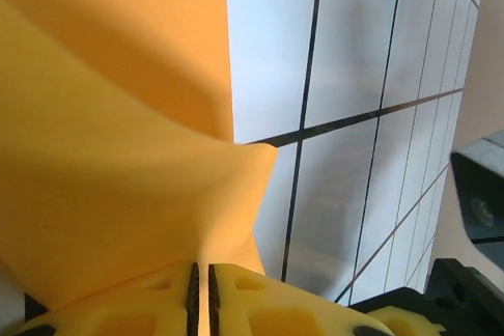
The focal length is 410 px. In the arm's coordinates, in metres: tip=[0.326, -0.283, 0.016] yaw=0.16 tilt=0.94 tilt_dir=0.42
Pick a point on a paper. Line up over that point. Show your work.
Paper: pixel (76, 88)
Where the gripper would land: (198, 279)
Gap right in the image ≈ -0.026 m
Gap up in the image ≈ 0.047 m
Image right, in the arm's axes = (cos(yaw), sin(yaw)) = (cos(0.16), sin(0.16)) = (0.987, 0.159)
Image up, in the arm's axes = (-sin(yaw), cos(yaw)) = (-0.159, 0.987)
Move = gap right × image right + gap up × image up = -0.026 × (0.987, 0.159) + 0.047 × (-0.159, 0.987) = (-0.033, 0.042) m
New position = tip + move = (0.326, -0.283) + (-0.033, 0.042) = (0.293, -0.241) m
Length of the move = √((-0.033)² + 0.042²) = 0.053 m
Lined up to begin with (within 0.02 m)? 0.053 ≥ 0.02, so no
